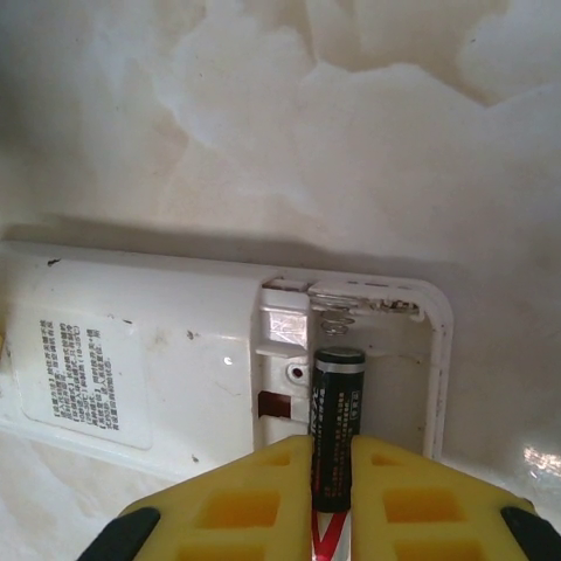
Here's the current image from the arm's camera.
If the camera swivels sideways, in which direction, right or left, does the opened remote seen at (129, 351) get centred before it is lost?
Left.
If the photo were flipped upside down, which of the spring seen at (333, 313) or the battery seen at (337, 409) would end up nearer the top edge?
The battery.
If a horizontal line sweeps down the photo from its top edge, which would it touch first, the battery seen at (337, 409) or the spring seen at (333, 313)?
The spring.
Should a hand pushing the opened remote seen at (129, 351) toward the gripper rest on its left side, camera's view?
Yes.
